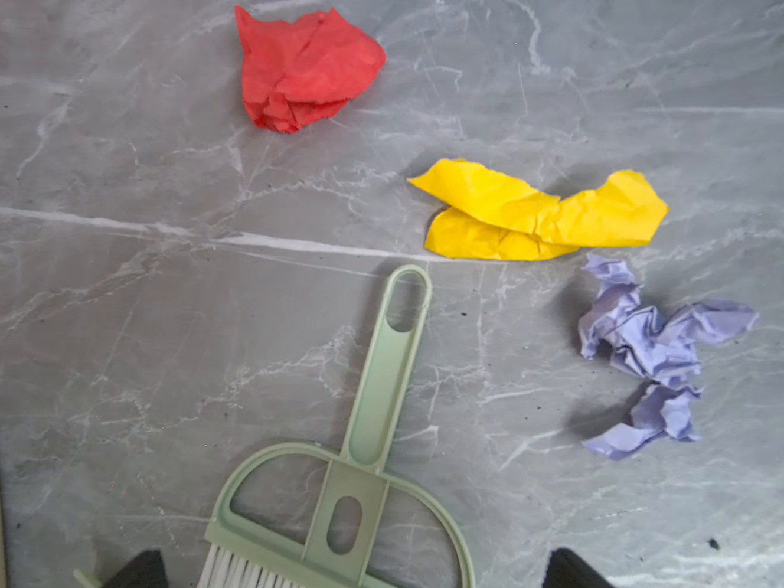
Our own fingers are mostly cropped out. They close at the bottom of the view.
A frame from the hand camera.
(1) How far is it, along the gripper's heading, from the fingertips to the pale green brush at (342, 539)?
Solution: 2.0 in
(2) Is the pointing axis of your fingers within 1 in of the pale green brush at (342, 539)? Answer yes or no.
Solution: no
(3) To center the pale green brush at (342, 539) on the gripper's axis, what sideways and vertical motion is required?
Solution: left 0.2 in and down 2.0 in
